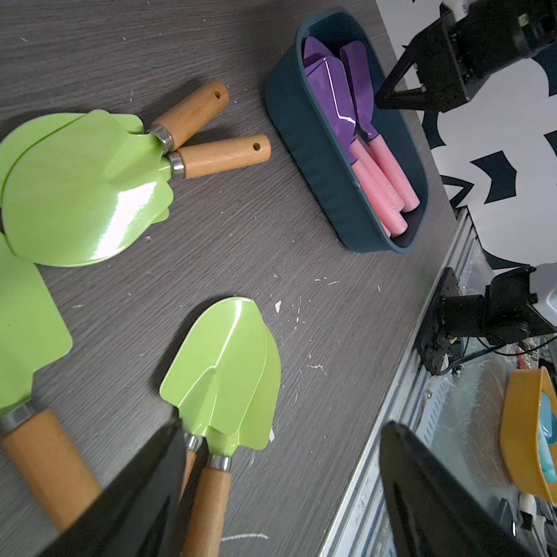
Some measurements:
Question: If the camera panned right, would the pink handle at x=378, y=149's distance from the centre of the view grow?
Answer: No

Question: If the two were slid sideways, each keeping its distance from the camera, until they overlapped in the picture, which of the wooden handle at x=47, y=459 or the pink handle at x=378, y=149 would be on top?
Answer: The wooden handle

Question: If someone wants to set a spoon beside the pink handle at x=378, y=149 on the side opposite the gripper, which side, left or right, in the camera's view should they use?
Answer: Right

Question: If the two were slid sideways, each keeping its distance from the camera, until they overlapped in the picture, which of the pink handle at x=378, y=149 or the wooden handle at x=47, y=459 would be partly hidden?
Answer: The pink handle

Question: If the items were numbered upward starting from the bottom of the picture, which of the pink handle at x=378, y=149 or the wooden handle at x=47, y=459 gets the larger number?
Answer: The pink handle

